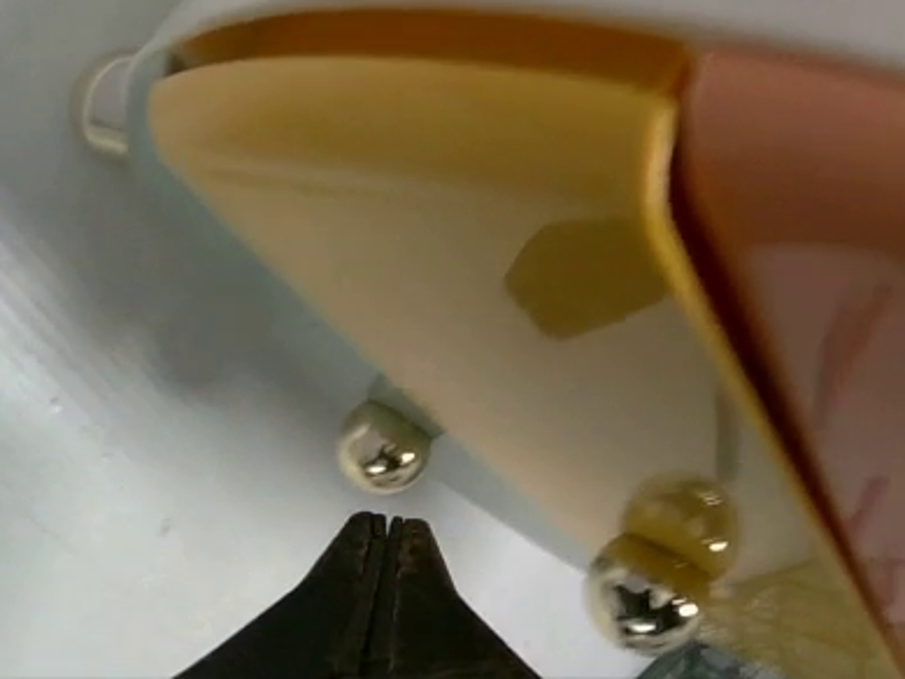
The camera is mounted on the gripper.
width of the metal knob seen at 380,447?
Answer:
2.1 cm.
